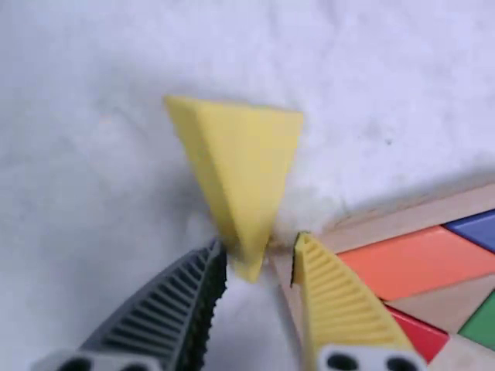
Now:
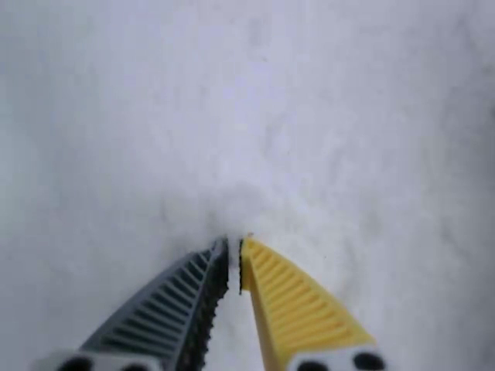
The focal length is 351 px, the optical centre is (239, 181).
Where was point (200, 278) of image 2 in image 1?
on the gripper
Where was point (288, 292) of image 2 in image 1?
moved
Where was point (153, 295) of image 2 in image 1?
on the gripper
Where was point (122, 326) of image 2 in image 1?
on the gripper
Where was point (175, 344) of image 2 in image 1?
on the gripper
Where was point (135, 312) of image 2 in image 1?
on the gripper
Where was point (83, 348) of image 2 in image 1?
on the gripper
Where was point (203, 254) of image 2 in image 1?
on the gripper
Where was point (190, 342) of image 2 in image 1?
on the gripper
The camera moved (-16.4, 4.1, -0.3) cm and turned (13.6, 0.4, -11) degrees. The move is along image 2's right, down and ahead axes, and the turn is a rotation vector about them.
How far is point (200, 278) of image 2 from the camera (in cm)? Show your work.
In image 1: it moves with the camera, so can't triangulate
Depth ~ 10.4 cm
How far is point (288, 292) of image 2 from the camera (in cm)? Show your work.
In image 1: it moved, so can't triangulate
Depth ~ 9.7 cm
